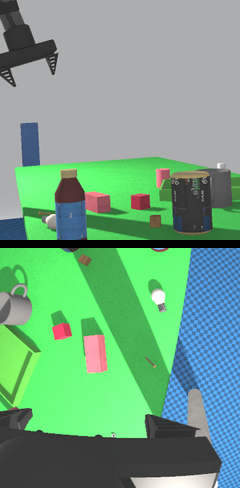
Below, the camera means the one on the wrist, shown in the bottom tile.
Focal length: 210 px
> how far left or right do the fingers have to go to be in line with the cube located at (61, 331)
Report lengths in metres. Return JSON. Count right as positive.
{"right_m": -0.126}
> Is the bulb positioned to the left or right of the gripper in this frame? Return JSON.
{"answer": "right"}
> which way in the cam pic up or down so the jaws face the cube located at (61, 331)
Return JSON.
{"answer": "up"}
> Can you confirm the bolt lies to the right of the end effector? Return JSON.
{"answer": true}
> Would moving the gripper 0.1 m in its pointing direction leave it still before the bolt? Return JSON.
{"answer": true}
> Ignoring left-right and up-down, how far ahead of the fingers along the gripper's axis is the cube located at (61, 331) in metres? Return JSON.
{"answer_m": 0.344}
